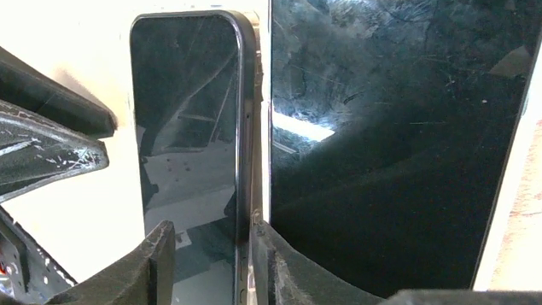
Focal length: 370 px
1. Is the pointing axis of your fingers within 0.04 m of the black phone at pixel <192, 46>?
No.
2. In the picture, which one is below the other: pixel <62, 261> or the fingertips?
Pixel <62, 261>.
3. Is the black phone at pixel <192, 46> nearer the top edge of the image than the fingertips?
Yes.
